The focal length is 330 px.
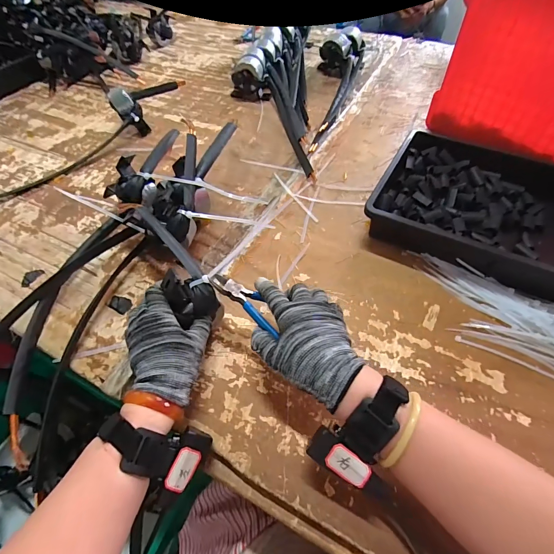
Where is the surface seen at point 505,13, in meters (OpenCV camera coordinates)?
(0.337, -0.390, 0.483)

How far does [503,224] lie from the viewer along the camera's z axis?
497 millimetres

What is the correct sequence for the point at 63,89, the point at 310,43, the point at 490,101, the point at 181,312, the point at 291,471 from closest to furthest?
the point at 291,471, the point at 181,312, the point at 490,101, the point at 63,89, the point at 310,43

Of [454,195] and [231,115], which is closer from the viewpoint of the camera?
[454,195]

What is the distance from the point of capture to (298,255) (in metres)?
0.50

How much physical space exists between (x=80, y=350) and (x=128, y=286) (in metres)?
0.10

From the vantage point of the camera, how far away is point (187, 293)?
1.246 feet

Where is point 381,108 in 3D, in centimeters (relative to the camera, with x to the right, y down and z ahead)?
(23.9, -38.5, 74.6)

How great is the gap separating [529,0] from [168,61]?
860 mm

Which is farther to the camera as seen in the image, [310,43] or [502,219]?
[310,43]

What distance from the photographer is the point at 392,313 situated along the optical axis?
43.8 cm

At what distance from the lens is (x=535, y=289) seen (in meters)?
0.43

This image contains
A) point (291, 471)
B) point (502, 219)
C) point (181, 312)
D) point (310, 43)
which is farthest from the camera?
point (310, 43)

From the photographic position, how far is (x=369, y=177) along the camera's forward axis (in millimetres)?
604

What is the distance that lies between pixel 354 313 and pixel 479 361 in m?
0.15

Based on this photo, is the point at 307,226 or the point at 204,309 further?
the point at 307,226

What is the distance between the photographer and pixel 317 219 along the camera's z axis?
0.54m

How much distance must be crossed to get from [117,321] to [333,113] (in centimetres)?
61.4

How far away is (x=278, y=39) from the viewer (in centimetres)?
82.0

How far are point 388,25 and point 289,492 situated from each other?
2148mm

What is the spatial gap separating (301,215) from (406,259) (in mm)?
181

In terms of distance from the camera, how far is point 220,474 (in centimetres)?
34.8

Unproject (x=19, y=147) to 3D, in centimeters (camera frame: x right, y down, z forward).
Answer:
(-55.4, -27.9, 70.1)
